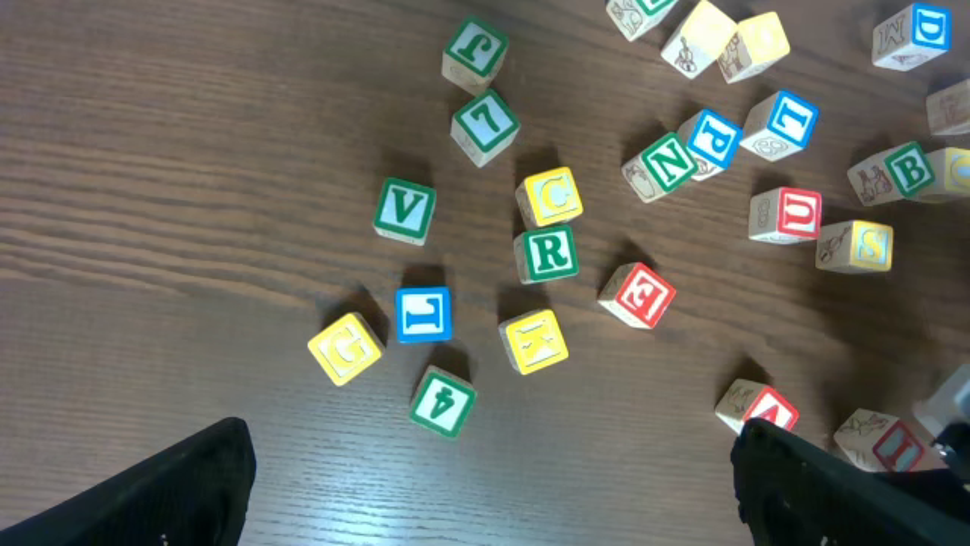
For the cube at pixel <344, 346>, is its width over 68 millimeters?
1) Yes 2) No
2
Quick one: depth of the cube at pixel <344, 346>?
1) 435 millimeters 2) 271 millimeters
2
